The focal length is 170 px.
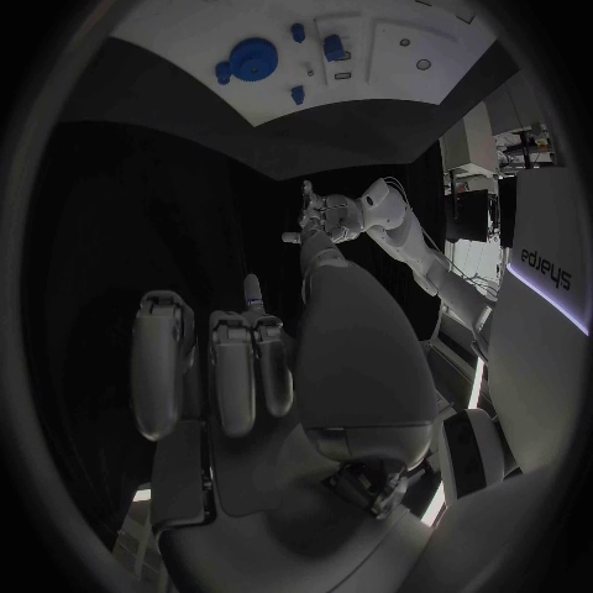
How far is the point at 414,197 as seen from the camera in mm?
1116

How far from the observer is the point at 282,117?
0.887ft

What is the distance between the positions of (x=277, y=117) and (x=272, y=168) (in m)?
0.318

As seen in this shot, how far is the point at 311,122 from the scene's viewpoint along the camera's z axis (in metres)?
0.300

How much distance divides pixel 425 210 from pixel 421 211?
0.142 feet

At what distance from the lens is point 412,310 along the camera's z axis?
4.338 ft

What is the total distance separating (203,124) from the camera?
0.747ft

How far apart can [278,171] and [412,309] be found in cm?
146.8

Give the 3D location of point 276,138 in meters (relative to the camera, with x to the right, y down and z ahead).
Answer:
(-0.044, -0.326, 0.357)

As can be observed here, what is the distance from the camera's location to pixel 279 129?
1.033ft

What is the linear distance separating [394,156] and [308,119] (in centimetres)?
38.8

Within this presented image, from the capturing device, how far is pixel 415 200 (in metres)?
1.122

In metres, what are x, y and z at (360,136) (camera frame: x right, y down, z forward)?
(0.185, -0.350, 0.354)

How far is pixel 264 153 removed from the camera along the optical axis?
43.2cm

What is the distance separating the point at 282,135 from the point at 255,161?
16.3cm

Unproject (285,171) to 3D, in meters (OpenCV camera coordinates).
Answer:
(-0.029, -0.416, 0.619)

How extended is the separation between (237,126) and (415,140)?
1.568 ft

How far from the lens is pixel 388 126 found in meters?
0.286
